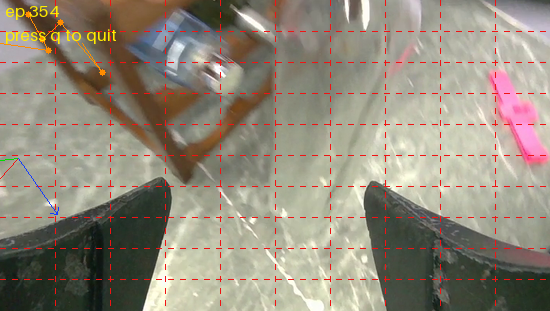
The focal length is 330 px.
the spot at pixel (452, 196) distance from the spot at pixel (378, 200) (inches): 14.1
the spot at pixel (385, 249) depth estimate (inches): 4.7
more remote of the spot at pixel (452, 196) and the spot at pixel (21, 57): spot at pixel (21, 57)
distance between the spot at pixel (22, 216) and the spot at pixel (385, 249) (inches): 18.5
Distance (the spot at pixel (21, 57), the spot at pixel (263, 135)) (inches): 16.7
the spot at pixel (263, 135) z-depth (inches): 18.7
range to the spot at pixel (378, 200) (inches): 5.0
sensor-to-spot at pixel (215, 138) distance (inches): 17.7
